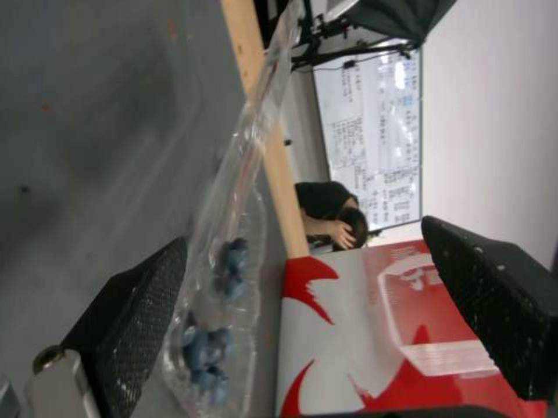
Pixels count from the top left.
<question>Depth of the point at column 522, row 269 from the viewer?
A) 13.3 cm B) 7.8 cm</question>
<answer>B) 7.8 cm</answer>
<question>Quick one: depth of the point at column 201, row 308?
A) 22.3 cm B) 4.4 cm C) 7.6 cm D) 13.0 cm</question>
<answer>A) 22.3 cm</answer>
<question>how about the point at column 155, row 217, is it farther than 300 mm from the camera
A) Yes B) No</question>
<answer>B) No</answer>
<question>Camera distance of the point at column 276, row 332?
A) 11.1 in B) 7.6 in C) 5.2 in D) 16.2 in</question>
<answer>D) 16.2 in</answer>
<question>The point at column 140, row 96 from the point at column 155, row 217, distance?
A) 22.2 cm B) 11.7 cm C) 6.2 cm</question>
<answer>C) 6.2 cm</answer>
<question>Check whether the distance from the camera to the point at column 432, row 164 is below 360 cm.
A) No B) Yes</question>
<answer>B) Yes</answer>
